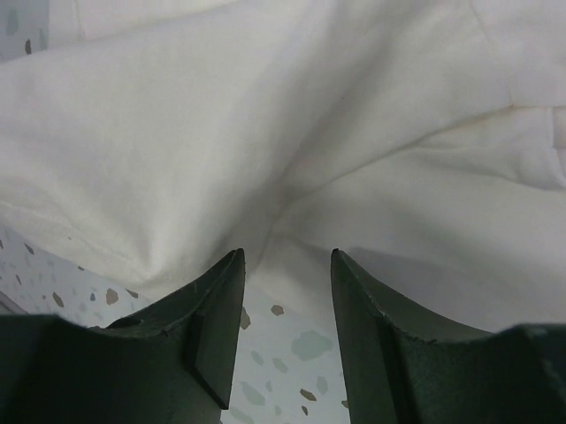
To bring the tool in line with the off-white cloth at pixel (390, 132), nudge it right.
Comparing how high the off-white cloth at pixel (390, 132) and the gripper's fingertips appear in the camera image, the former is higher.
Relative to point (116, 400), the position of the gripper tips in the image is higher.
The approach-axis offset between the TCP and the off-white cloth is 3.0 centimeters.
